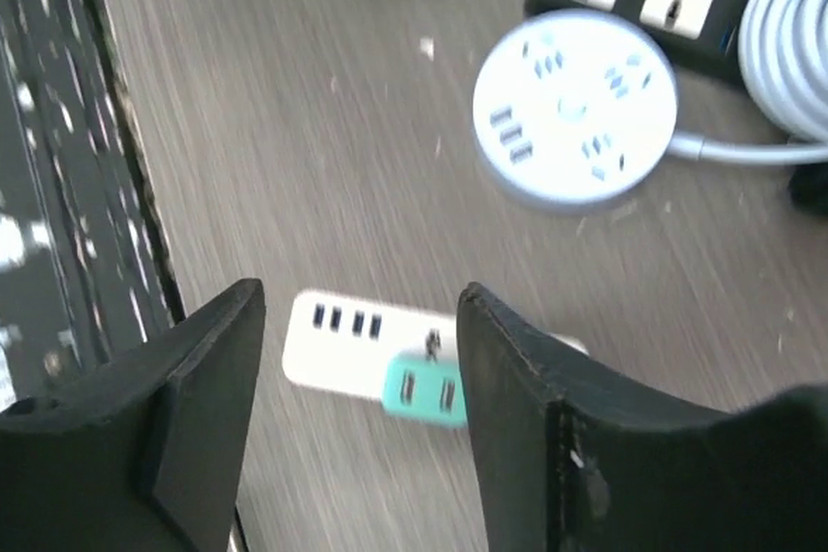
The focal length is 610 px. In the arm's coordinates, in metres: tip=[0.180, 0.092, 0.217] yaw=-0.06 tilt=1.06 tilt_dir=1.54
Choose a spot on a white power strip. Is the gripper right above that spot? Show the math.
White power strip: at (352, 333)
Spot straight below the gripper: (381, 316)
Offset right in the picture ~ -0.016 m
Offset up in the picture ~ -0.008 m
Picture right, in the arm's axes = (cos(yaw), sin(yaw)) = (cos(-0.06), sin(-0.06)) = (0.998, -0.060)
Picture up, in the arm's axes = (-sin(yaw), cos(yaw)) = (0.060, 0.998)
Move = offset right * picture right + offset up * picture up = -0.016 * (0.998, -0.060) + (-0.008) * (0.060, 0.998) = (-0.016, -0.007) m
Target = tip + move = (0.180, 0.092) + (-0.016, -0.007) = (0.164, 0.085) m
Length of the move = sqrt((-0.016)**2 + (-0.007)**2) = 0.017 m
Lined up (within 0.02 m)? 0.017 < 0.02, so yes
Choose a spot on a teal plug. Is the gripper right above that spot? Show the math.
Teal plug: at (423, 386)
Spot straight below the gripper: (381, 316)
Offset right in the picture ~ 0.020 m
Offset up in the picture ~ -0.032 m
Picture right, in the arm's axes = (cos(yaw), sin(yaw)) = (cos(-0.06), sin(-0.06)) = (0.998, -0.060)
Picture up, in the arm's axes = (-sin(yaw), cos(yaw)) = (0.060, 0.998)
Move = offset right * picture right + offset up * picture up = 0.020 * (0.998, -0.060) + (-0.032) * (0.060, 0.998) = (0.018, -0.033) m
Target = tip + move = (0.180, 0.092) + (0.018, -0.033) = (0.198, 0.059) m
Length of the move = sqrt(0.018**2 + (-0.033)**2) = 0.038 m
Lined up (within 0.02 m)? 0.038 >= 0.02, so no
